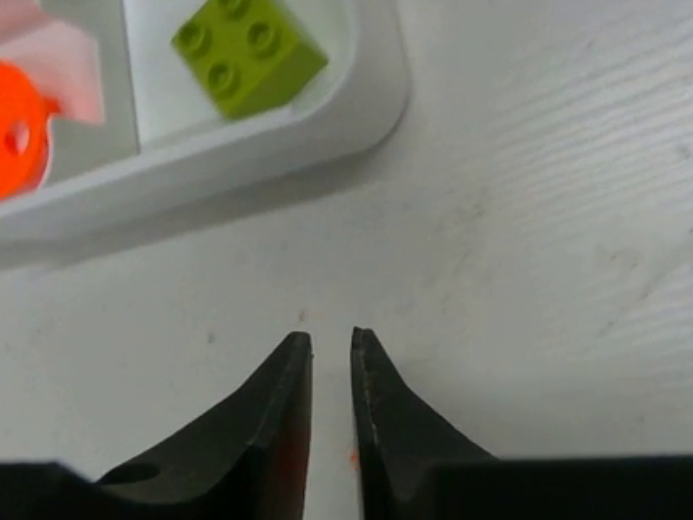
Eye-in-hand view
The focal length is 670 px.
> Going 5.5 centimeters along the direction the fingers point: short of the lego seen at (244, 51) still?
yes
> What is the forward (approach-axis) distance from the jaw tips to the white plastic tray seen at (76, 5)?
That'd be 0.109 meters.
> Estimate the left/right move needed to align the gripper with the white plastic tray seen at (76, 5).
Should be 0.080 meters to the left.
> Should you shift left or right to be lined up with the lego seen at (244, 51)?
That's left.
